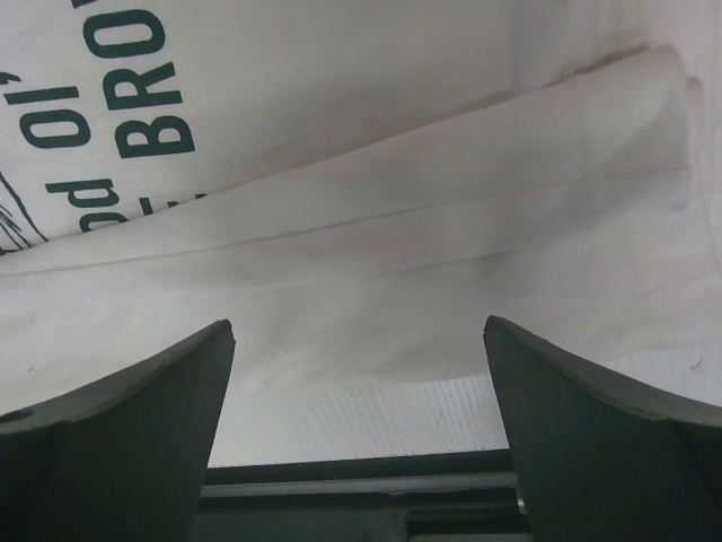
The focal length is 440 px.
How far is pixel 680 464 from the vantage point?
0.058 m

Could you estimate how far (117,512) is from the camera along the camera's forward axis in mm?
79

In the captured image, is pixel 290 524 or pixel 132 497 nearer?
pixel 132 497

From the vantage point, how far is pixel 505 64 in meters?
0.135

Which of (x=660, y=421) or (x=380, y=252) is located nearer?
(x=660, y=421)

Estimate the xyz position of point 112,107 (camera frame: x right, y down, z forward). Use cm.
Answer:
(-9.2, -6.2, 16.1)

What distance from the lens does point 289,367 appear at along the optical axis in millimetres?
208

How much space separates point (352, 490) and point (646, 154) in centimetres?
22.5

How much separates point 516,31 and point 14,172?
197mm

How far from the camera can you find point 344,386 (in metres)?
0.211

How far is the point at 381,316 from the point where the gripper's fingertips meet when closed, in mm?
38

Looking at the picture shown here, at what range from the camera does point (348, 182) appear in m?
0.157

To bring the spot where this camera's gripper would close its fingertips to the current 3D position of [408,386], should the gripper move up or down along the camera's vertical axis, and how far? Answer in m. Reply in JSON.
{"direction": "down", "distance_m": 0.033}

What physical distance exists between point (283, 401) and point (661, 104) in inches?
7.65

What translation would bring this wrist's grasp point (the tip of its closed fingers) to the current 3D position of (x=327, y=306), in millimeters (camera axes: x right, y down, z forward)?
(-13, -5, 37)

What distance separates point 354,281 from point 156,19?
11.4cm

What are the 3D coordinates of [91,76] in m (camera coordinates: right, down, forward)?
(-0.097, -0.072, 0.156)

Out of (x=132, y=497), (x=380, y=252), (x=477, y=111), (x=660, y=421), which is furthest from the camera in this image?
(x=380, y=252)

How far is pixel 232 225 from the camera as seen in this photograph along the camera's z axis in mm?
172

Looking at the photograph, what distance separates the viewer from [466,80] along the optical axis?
139mm

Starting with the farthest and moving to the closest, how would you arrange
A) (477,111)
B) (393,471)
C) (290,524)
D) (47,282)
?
(290,524)
(393,471)
(47,282)
(477,111)

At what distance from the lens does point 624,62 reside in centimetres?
12.1

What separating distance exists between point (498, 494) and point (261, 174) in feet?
0.682

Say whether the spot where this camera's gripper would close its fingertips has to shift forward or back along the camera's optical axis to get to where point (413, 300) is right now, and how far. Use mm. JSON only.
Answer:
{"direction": "forward", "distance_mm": 31}

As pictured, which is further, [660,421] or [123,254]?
[123,254]

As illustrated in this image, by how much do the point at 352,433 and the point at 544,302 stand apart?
0.118m

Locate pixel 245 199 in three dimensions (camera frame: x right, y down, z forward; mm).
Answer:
(-44, -29, 167)
